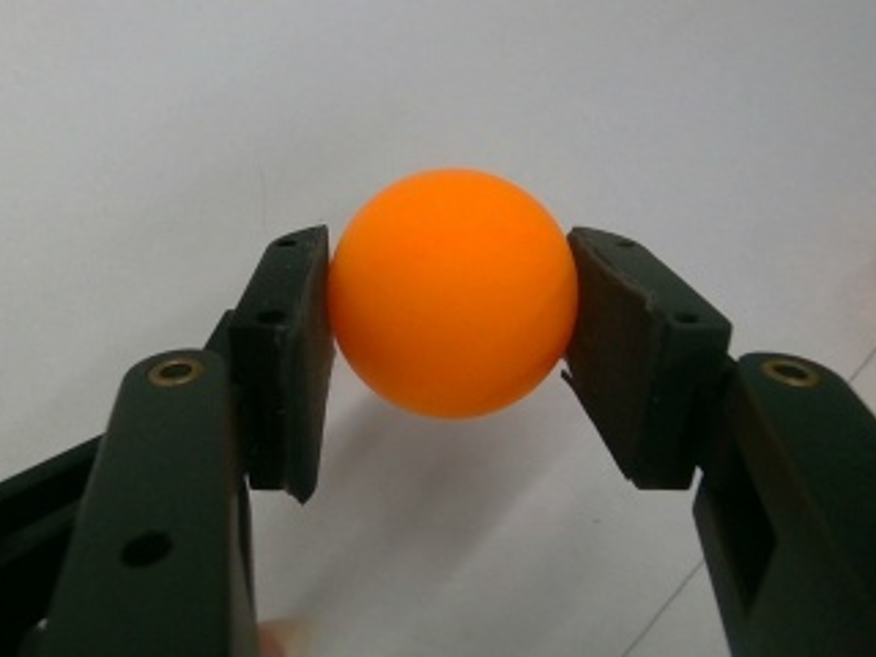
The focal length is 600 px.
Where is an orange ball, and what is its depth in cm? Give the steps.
Location: (453, 266)
Edge pixels: (329, 294), (576, 294)
Size in the image = 576 - 329 = 247 px
Actual size: about 4.2 cm
Distance = focal length * actual size / size in the image = 600 * 4.2 / 247 = 10.2 cm
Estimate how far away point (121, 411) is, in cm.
6.9
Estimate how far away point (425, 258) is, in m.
0.09
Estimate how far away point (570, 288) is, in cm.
10.1
